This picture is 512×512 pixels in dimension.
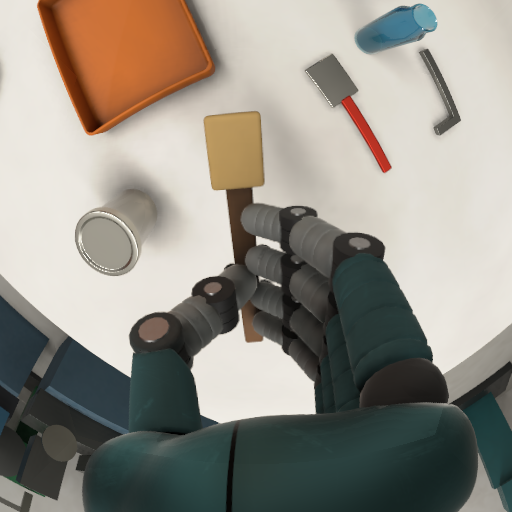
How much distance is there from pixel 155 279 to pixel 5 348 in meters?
1.96

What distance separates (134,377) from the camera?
0.259 feet

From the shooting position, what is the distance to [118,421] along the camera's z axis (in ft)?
3.83

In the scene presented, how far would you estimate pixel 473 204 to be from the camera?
0.884 ft

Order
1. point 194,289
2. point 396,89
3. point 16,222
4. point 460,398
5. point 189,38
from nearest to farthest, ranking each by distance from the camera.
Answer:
point 194,289, point 189,38, point 396,89, point 16,222, point 460,398

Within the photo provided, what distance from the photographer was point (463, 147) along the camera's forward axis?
23.1 cm

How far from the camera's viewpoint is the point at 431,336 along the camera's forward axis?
1.329ft

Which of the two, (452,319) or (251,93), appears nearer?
(251,93)

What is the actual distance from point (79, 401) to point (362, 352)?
5.210ft

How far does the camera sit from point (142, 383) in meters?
0.07

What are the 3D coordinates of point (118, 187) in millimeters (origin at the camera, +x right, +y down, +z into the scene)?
(-146, -73, 249)

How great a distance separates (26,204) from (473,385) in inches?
170.52

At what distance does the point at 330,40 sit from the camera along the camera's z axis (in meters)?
0.18

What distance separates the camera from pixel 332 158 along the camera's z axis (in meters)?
0.24

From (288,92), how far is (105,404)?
1.64 meters

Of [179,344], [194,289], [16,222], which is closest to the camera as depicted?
[179,344]

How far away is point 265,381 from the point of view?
0.44m

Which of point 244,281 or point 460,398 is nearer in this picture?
point 244,281

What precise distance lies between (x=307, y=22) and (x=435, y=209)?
0.26m

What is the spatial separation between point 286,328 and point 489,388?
173.84 inches

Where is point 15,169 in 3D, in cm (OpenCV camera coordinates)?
(-30.0, -10.8, 22.1)

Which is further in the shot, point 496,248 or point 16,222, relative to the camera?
point 496,248

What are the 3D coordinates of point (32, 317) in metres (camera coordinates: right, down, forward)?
(-1.670, 0.460, 1.445)
